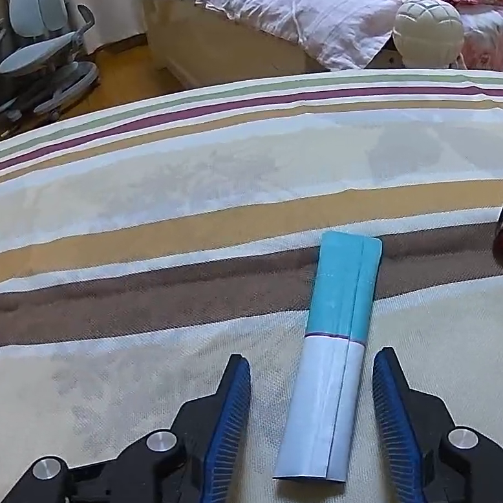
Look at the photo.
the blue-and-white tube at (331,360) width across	2 centimeters.
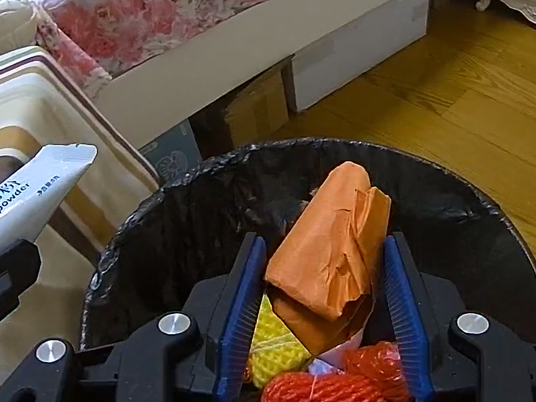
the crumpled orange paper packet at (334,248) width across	3 centimeters.
